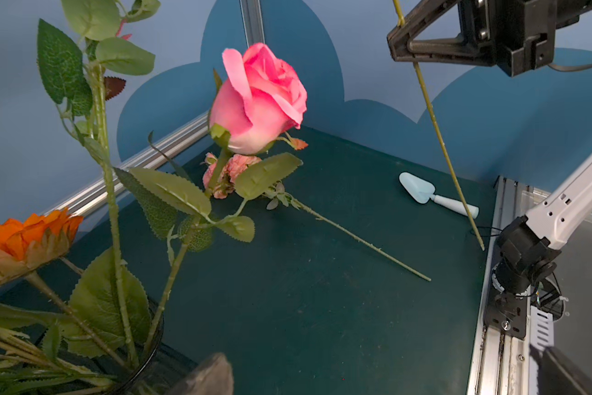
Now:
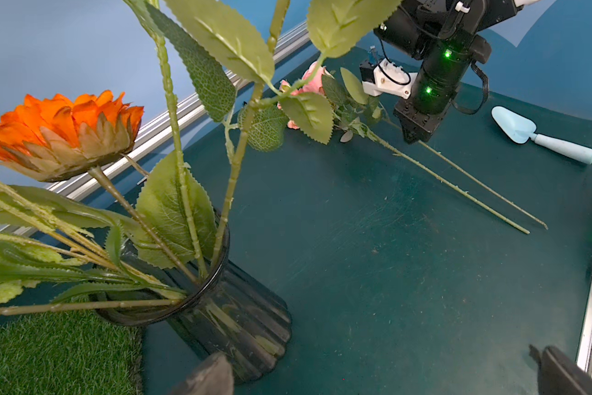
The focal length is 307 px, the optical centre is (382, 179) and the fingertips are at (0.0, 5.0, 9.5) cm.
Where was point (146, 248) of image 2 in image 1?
[76, 340]
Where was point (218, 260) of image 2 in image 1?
[152, 345]
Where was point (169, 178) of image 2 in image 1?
[104, 273]
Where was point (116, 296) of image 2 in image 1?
[48, 391]
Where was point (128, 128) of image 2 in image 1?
[68, 235]
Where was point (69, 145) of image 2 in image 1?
[15, 259]
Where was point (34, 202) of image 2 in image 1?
out of view
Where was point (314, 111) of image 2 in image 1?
[240, 225]
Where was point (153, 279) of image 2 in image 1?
[85, 370]
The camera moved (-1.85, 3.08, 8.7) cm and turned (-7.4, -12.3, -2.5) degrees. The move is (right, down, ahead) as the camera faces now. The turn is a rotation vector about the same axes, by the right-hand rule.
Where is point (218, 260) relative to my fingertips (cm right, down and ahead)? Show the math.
In image 1: (152, 345)
Lens distortion: small
Without the rotation = (152, 345) rotated by (7.4, 12.3, 2.5) degrees = (246, 274)
Shift in x = 246 − 218 = 28 px
Pixels from centre = 246 − 382 = -136 px
Depth = (focal length × move right − pixels from centre × move ahead) / shift = (307 × (-1.85) − (-136) × 8.7) / 28 = (-567.95 − (-1183.2)) / 28 = 615.25 / 28 = 22.0 cm
Right of the camera ≈ -11.8 cm
Down from the camera ≈ 5.3 cm
From the fingertips = (right, down, depth) − fingertips = (-11.8, 5.3, 22.0) − (0.0, 5.0, 9.5) = (-11.8, 0.3, 12.5) cm
Between the fingers? no
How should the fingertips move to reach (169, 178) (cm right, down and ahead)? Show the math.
In image 1: (104, 273)
Lens distortion: small
Without the rotation = (104, 273) rotated by (7.4, 12.3, 2.5) degrees = (208, 212)
Shift in x = 208 − 169 = 39 px
Pixels from centre = 208 − 382 = -174 px
Depth = (focal length × move right − pixels from centre × move ahead) / shift = (307 × (-1.85) − (-174) × 8.7) / 39 = (-567.95 − (-1513.8)) / 39 = 945.85 / 39 = 24.3 cm
Right of the camera = (x − centre x) × depth / focal length = (169 − 382) × 24.3 / 307 = -16.9 cm
Down from the camera = (y − centre y) × depth / focal length = (178 − 179) × 24.3 / 307 = -0.1 cm
From the fingertips = (right, down, depth) − fingertips = (-16.9, -0.1, 24.3) − (0.0, 5.0, 9.5) = (-16.9, -5.1, 14.8) cm
Between the fingers? no
